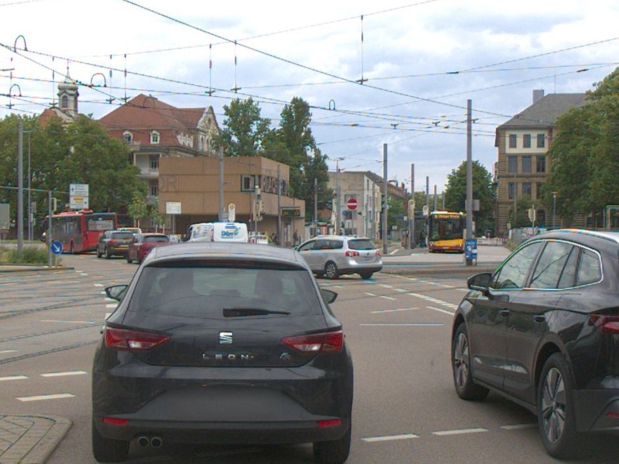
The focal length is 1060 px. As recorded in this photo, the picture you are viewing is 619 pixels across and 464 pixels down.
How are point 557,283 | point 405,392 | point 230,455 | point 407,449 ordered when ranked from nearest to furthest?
point 230,455
point 407,449
point 557,283
point 405,392

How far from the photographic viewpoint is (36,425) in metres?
8.19

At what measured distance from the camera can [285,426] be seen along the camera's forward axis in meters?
6.23

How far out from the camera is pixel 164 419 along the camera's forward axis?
6.27 m

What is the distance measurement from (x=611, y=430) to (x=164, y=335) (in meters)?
2.91

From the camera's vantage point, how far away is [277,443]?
6280 mm

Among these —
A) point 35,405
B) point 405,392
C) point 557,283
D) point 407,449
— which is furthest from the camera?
point 405,392

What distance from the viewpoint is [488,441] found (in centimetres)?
816

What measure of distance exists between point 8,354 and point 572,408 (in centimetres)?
883

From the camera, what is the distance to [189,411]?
20.3 feet

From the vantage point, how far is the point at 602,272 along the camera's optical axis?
746 cm

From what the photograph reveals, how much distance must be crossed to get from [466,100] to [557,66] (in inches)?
998

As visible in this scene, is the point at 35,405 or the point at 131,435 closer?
the point at 131,435

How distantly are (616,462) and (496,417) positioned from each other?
2.02m

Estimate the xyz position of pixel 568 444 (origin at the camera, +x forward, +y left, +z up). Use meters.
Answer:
(7.37, -1.81, -1.42)

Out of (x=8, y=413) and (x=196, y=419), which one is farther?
(x=8, y=413)

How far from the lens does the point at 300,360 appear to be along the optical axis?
20.7ft

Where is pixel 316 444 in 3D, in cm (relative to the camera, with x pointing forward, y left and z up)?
(635, -4, -122)

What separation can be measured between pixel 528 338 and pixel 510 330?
352 millimetres

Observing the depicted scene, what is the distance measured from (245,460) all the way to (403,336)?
994 cm

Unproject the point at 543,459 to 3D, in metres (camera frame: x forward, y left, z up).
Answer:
(7.50, -1.67, -1.54)

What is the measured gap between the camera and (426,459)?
289 inches

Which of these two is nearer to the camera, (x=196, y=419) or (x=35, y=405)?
(x=196, y=419)
